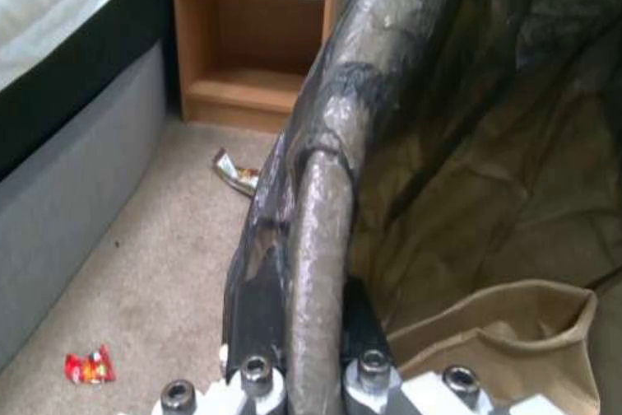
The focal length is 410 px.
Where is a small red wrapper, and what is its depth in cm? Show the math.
Pixel: (89, 366)
Opposite edges: (64, 374), (111, 362)
Apparent size = sqrt((111 - 64)**2 + (374 - 362)**2) = 49 px
Real size ~ 7.3 cm
Depth = focal length * real size / apparent size = 410 * 7.3 / 49 = 61.1 cm
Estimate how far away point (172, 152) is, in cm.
104.0
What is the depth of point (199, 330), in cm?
68.6
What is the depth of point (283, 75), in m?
1.224
